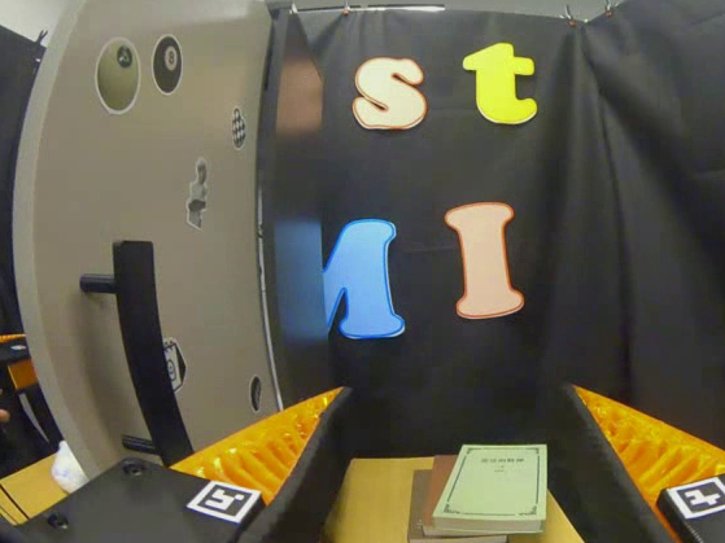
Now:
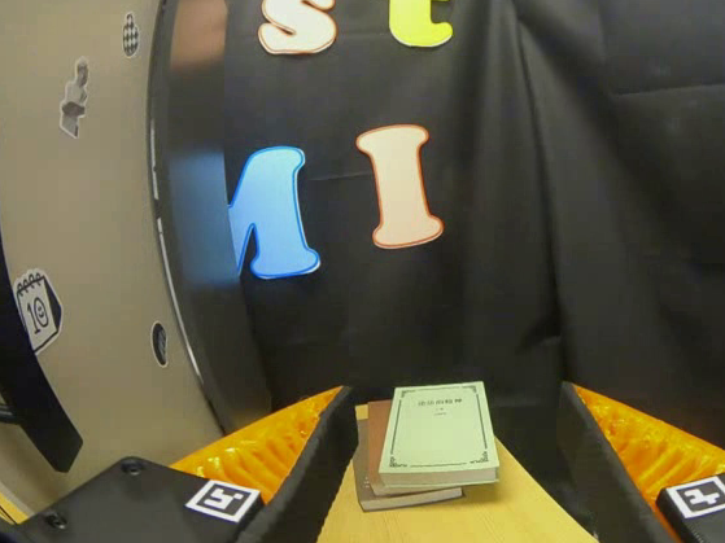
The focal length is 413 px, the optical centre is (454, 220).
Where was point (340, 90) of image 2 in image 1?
[430, 165]
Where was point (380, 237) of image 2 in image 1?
[463, 308]
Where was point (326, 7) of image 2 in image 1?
[415, 82]
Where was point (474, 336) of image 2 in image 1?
[546, 403]
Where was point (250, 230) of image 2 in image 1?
[342, 293]
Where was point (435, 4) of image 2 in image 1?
[519, 79]
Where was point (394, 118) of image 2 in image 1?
[481, 195]
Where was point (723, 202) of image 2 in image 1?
out of view
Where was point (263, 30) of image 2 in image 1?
[357, 104]
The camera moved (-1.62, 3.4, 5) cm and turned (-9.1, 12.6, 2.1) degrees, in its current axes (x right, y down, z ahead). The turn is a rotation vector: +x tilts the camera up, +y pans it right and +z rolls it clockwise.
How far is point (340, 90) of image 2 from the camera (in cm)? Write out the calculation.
Same point in image 1: (430, 165)
Lens distortion: too large to triangulate
Estimated depth ≈ 84.7 cm
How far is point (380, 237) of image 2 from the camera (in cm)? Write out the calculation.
Same point in image 1: (463, 308)
Lens distortion: too large to triangulate
Estimated depth ≈ 84.7 cm
